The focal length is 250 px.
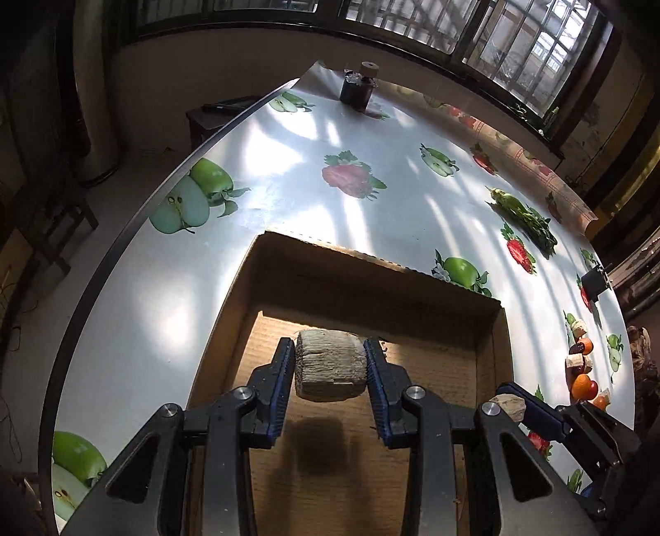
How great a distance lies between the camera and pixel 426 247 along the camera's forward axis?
0.24m

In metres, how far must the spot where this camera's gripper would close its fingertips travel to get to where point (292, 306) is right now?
0.05

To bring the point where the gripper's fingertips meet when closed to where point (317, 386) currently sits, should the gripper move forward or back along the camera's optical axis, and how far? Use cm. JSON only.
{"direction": "back", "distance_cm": 3.5}

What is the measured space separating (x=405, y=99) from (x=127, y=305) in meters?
0.58

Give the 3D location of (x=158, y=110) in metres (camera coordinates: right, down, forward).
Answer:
(-0.996, -0.979, 0.983)

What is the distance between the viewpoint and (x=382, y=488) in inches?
4.76

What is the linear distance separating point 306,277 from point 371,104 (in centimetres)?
43.6

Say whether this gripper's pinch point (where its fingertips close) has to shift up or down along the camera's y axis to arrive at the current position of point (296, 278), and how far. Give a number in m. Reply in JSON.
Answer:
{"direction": "up", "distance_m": 0.034}

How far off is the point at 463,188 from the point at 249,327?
1.178 ft

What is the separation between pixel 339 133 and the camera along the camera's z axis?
327 mm

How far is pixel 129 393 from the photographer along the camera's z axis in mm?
111

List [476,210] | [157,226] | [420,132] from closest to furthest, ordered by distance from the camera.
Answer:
1. [157,226]
2. [476,210]
3. [420,132]

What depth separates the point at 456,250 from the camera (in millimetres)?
253

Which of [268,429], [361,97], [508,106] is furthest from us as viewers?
[508,106]

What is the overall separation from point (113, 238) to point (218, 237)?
4.101 ft

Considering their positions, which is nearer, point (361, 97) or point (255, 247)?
point (255, 247)

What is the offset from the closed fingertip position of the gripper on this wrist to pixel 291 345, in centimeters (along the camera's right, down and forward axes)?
(-1.6, -0.6, -2.4)

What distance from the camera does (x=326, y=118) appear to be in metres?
0.35

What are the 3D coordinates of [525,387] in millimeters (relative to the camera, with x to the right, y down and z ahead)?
(203, 113, 185)

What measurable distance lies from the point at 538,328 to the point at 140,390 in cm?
39.6

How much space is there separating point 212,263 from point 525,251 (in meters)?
0.41

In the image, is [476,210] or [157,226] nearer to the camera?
[157,226]

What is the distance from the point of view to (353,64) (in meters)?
0.79

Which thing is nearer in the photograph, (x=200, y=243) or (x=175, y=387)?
(x=175, y=387)

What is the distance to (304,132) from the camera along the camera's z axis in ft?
1.00

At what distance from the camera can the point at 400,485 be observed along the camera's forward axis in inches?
4.86

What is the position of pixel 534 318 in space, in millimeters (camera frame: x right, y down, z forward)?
(256, 51, 236)
